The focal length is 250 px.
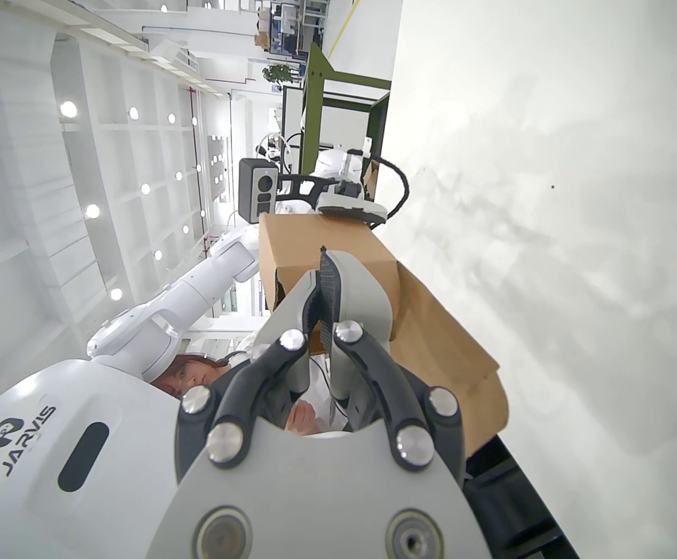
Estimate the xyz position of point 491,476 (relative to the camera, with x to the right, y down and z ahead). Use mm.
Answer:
(382, 497, 548)

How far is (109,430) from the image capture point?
0.852ft

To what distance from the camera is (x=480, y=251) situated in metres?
0.307

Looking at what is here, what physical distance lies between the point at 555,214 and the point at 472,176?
0.128 m

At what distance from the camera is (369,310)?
9.8 centimetres

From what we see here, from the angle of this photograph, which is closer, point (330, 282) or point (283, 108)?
point (330, 282)

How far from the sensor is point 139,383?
1.092ft

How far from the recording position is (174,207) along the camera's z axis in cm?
594.2

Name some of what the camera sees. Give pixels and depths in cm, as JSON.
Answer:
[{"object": "worktop", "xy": [528, 133], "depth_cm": 23.7}, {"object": "carton", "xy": [312, 237], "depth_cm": 17.8}]

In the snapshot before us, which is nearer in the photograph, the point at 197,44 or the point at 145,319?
the point at 145,319

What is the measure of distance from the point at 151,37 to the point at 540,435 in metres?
7.167

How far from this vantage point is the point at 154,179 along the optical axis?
5.311m

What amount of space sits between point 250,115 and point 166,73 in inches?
80.92

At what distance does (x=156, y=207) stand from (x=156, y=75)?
9.565ft

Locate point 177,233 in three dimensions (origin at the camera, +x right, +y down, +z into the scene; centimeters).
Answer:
(-378.4, -83.3, 610.6)

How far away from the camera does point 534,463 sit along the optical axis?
0.735 feet

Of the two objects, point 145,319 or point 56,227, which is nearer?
point 145,319

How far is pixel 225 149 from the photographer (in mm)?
6447
